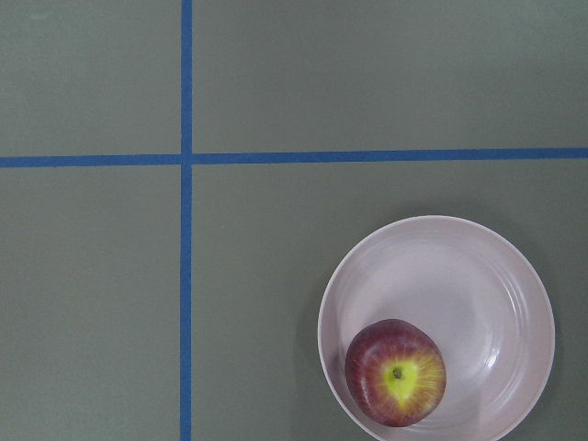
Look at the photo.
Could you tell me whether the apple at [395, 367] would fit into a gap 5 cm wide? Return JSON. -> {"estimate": false}
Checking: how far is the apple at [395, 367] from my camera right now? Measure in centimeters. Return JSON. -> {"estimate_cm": 32.9}
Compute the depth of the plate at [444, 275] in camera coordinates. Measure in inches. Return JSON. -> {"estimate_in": 15.6}
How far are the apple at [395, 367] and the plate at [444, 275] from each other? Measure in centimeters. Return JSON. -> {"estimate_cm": 11.0}
